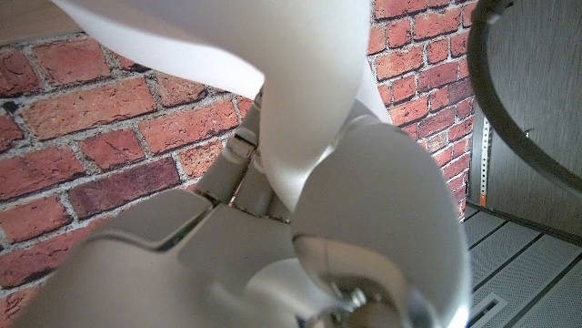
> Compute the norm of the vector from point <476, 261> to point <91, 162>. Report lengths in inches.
83.1
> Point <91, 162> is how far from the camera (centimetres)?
36.6
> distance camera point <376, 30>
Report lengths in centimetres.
52.5
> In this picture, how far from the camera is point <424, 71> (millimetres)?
614
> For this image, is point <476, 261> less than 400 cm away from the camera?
yes
